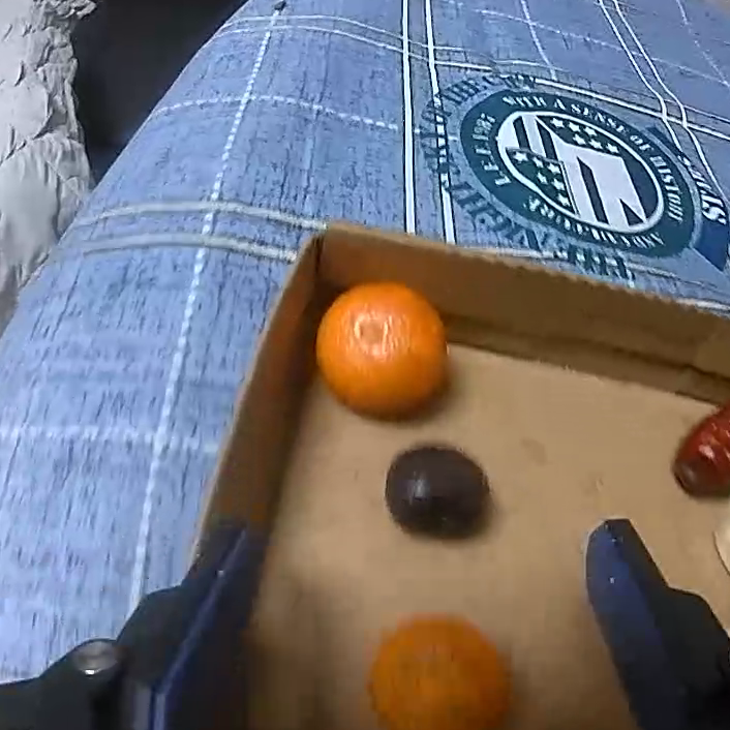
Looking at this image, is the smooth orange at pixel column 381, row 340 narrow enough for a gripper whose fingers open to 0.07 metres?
Yes

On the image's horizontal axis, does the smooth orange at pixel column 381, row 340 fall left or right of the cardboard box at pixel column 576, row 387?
left

